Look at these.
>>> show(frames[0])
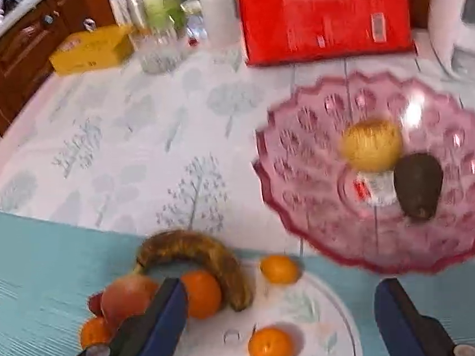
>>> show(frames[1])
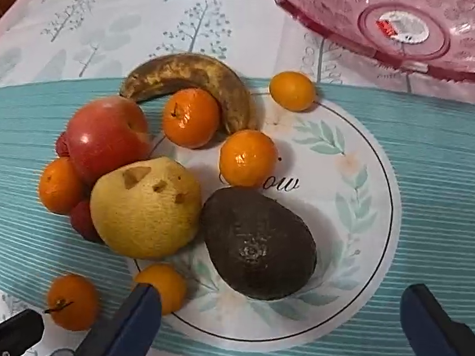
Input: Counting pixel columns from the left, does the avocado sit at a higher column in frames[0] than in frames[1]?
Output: Yes
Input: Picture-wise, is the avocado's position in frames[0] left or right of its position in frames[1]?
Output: Right
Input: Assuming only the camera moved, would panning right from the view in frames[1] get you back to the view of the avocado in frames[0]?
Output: No
